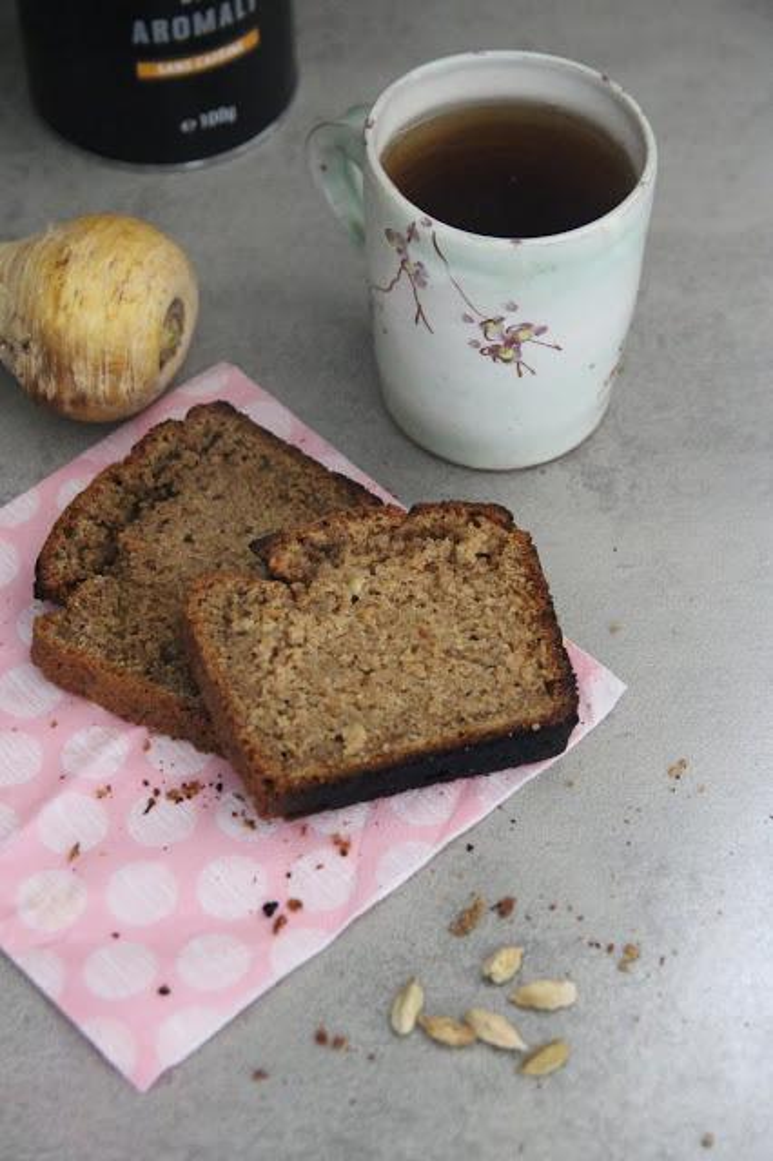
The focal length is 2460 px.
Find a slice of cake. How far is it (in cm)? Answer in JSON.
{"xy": [381, 655], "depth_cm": 63.4}
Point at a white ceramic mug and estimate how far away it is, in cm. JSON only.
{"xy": [483, 294], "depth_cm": 64.3}
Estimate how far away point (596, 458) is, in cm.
71.8
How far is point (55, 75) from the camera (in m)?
0.759
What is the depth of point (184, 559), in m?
0.662
